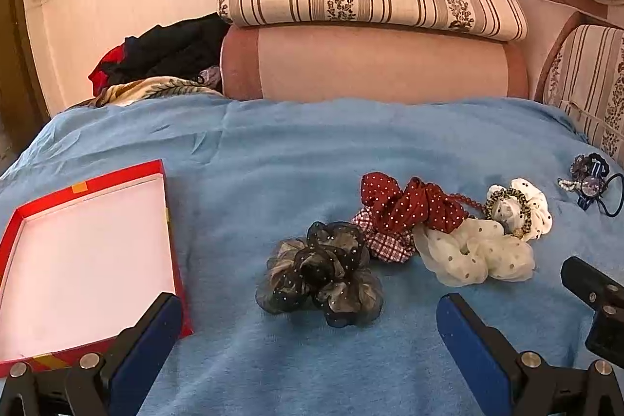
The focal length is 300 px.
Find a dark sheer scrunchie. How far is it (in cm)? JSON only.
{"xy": [321, 274], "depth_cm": 20.8}
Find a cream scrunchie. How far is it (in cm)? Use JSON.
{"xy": [474, 255], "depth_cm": 21.6}
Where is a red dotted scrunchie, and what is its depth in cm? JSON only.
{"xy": [411, 201], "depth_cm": 25.1}
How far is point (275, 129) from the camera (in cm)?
46.4
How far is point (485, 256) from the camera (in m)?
0.213
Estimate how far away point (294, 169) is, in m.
0.386
